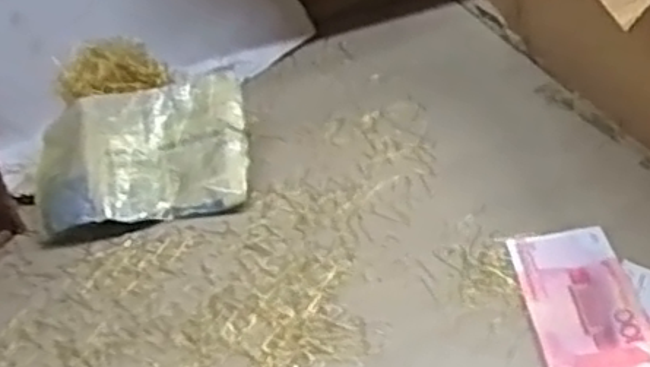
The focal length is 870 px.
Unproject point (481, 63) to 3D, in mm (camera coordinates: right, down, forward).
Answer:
(160, -123, 881)

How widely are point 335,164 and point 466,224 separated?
0.153 metres

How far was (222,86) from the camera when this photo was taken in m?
0.802

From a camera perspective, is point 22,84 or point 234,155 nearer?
point 234,155

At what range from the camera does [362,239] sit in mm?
707

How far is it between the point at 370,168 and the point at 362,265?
4.71 inches

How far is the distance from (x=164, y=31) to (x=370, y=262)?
418 mm

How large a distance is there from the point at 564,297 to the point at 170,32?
0.553 metres

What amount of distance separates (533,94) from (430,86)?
10.2 cm

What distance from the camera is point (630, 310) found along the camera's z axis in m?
0.594

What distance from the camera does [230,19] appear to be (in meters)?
0.984

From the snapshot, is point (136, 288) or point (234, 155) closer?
point (136, 288)

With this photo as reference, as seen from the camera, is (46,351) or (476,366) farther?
(46,351)

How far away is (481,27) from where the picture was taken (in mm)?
946

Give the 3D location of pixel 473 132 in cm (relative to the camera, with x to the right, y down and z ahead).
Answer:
(13.8, -4.7, 79.4)

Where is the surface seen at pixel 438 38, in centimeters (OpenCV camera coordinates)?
(12.4, -15.7, 93.9)

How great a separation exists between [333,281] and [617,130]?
303mm

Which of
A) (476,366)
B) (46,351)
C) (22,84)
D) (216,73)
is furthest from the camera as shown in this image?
(22,84)

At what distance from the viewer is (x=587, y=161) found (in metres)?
0.747

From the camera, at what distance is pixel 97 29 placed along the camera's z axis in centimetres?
92.2

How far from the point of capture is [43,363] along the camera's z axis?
648 millimetres

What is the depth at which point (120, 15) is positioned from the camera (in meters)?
0.934

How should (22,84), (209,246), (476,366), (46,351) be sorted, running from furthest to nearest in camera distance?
(22,84) > (209,246) > (46,351) > (476,366)
